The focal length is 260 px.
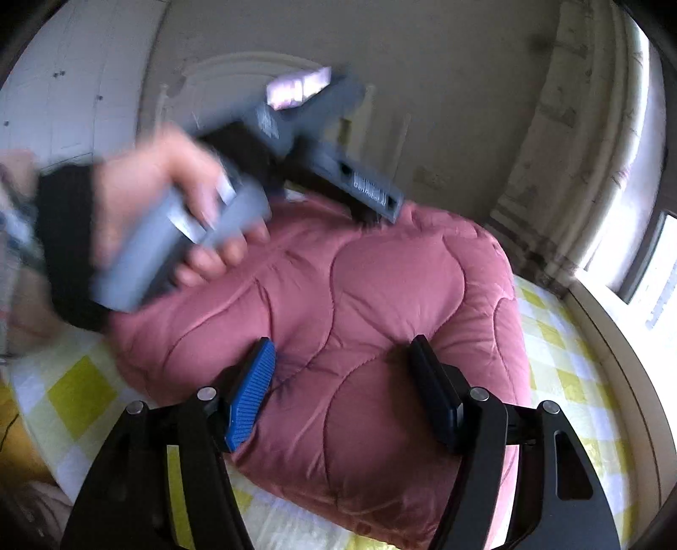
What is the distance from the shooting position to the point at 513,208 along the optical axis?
2.506 ft

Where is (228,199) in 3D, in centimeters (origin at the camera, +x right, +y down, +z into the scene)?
(-5.9, -4.3, 12.7)

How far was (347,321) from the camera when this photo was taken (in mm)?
128

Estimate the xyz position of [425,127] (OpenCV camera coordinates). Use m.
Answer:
(0.394, -0.687, 0.982)

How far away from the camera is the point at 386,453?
0.258ft

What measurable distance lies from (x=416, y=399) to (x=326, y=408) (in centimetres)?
3.7

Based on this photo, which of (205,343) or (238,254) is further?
(238,254)

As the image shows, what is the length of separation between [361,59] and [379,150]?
19.11 inches

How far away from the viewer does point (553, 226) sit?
1.838 ft

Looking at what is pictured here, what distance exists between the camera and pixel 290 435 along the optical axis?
0.086 meters

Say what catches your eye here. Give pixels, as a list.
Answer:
- bedsheet (76, 394)

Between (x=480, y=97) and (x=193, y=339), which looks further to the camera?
(x=480, y=97)

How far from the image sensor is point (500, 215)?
811 mm

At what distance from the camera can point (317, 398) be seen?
99mm

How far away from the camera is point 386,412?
0.301 feet

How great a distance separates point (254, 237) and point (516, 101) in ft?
4.323

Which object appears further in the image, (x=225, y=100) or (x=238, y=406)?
(x=225, y=100)

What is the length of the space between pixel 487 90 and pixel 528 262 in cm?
82.1
